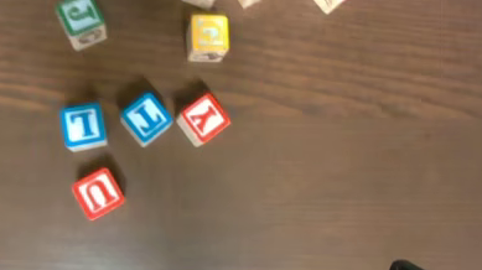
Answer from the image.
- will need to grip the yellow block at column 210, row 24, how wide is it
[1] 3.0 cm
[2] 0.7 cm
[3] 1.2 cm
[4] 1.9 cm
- 1
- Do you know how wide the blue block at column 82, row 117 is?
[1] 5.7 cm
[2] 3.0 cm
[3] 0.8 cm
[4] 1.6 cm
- 2
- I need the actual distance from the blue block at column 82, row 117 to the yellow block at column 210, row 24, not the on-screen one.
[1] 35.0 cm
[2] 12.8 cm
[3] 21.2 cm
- 2
